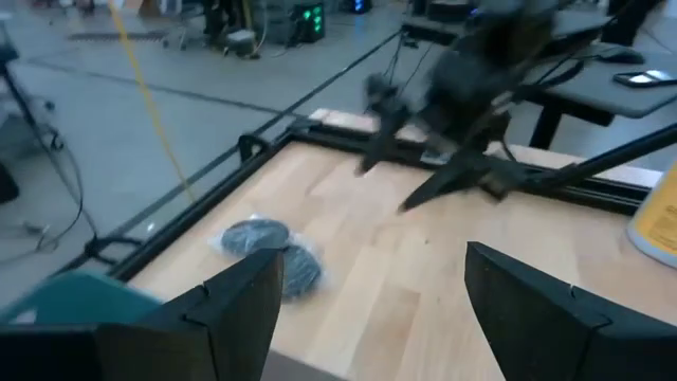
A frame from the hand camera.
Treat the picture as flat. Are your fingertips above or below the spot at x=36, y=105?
Below.

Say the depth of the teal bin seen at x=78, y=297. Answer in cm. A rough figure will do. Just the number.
35

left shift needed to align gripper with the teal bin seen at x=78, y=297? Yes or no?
Yes.

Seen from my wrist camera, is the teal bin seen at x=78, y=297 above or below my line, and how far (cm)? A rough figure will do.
down 17

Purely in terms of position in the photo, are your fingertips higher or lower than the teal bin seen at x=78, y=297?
Higher.

